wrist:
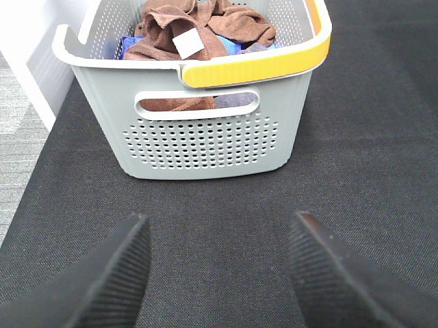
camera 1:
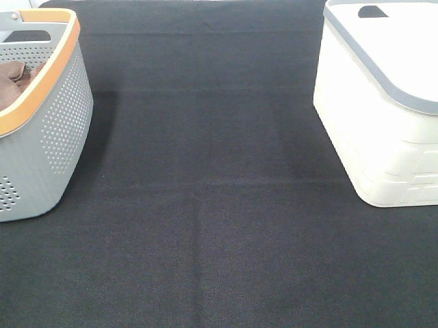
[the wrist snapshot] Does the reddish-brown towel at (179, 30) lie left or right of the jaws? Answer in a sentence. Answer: To bring the tool in line with the reddish-brown towel at (179, 30), nudge it left.
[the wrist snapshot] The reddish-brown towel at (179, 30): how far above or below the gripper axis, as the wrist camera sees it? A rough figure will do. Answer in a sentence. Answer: Viewed through the wrist-mounted camera, the reddish-brown towel at (179, 30) is displaced vertically from the gripper's boresight by 60 millimeters up.
